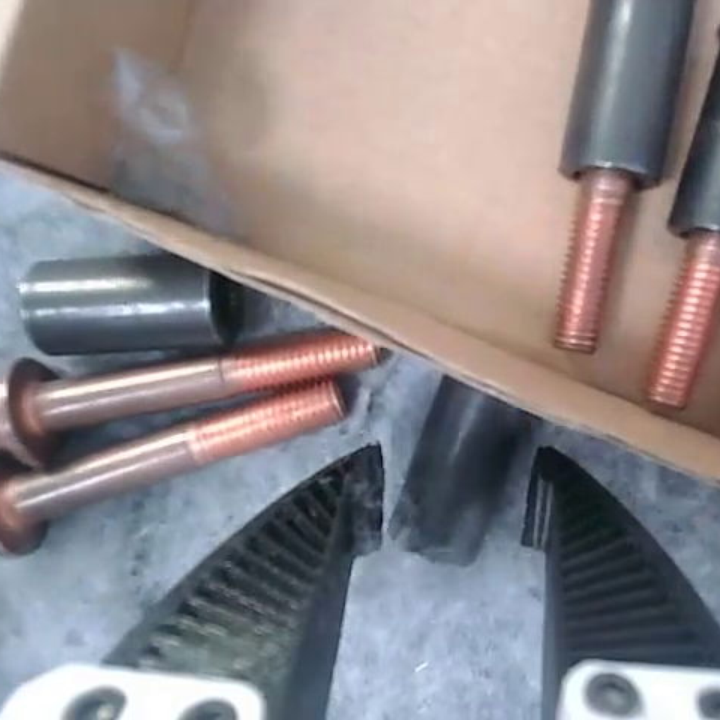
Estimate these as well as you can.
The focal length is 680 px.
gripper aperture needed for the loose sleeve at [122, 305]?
Around 1.9 cm across.

